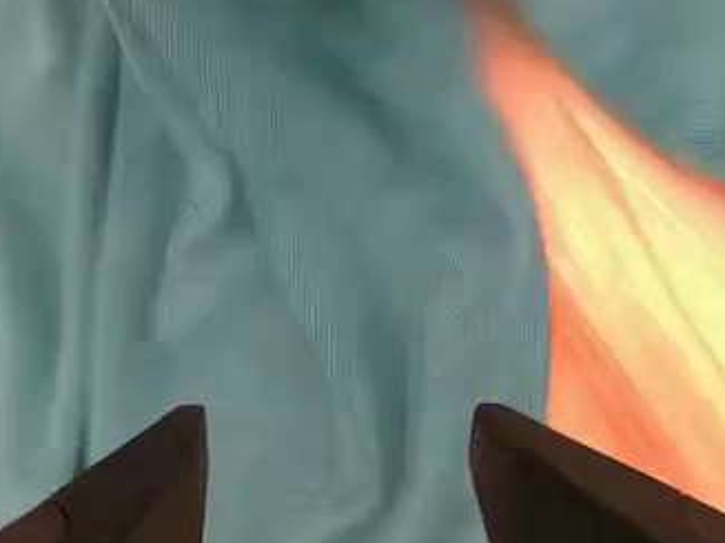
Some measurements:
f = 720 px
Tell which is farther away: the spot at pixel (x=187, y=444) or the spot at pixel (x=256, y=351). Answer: The spot at pixel (x=256, y=351)
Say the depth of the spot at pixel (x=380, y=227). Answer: About 22.8 cm
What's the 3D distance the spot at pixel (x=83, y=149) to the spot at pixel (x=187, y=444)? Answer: About 19.6 cm
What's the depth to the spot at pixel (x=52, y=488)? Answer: About 24.5 cm
